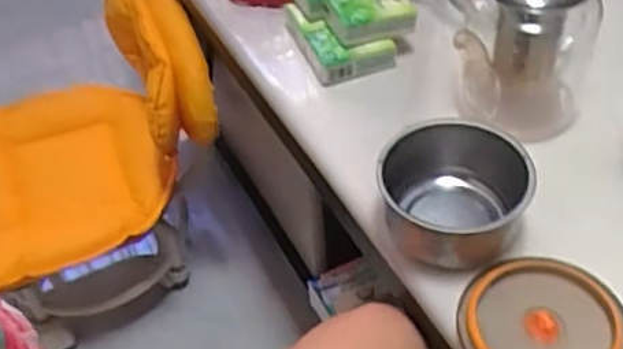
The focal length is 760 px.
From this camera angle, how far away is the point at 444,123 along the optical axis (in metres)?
0.595

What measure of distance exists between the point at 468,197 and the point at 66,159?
613 millimetres

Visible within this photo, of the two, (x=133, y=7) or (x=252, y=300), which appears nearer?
(x=133, y=7)

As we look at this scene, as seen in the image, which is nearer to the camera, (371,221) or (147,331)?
(371,221)

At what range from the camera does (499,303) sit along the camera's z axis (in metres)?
0.537

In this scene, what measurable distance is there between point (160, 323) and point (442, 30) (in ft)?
1.900

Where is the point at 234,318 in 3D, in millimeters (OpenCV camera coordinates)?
(-107, 200, 1053)

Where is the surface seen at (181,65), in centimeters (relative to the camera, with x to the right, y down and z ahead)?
(-15.1, -12.7, 88.4)

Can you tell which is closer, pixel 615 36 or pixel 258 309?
pixel 615 36

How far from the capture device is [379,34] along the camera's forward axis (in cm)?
71.3

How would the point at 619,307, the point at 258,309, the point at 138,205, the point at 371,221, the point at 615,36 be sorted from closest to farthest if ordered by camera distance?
the point at 619,307 < the point at 371,221 < the point at 615,36 < the point at 138,205 < the point at 258,309

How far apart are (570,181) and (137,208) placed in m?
0.539

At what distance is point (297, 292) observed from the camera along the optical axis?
0.986 metres

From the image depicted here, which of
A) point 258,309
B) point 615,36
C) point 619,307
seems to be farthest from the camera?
point 258,309

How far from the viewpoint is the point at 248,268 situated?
1.070m

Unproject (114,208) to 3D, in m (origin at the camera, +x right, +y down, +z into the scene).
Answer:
(-0.249, 0.043, 0.956)

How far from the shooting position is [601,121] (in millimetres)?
665

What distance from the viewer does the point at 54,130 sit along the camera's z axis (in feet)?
3.509

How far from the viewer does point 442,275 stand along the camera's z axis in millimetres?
563

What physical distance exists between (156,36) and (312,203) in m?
0.311

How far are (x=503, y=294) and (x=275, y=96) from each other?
0.970 feet

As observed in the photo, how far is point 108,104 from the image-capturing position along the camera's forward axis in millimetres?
1079

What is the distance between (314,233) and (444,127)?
1.598 feet
